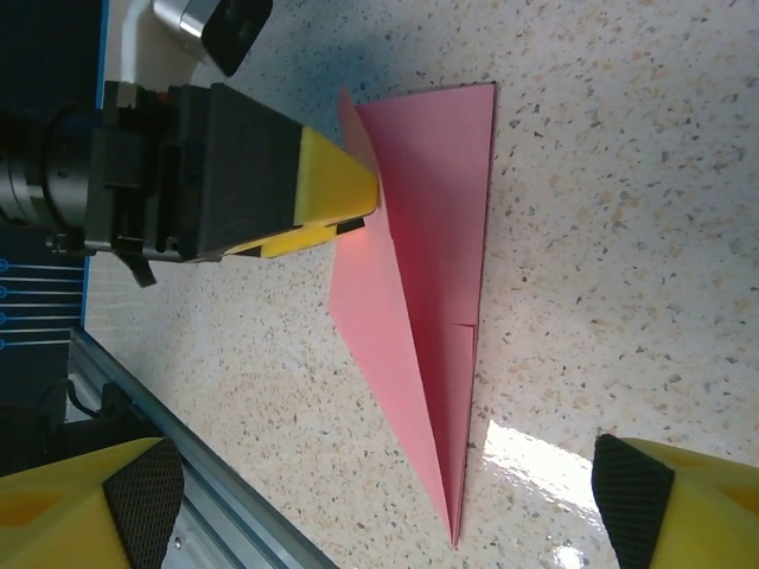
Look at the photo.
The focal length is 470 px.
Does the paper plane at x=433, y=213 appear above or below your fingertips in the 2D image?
above

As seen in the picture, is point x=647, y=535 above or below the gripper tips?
below

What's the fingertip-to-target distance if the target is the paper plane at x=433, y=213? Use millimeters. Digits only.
136

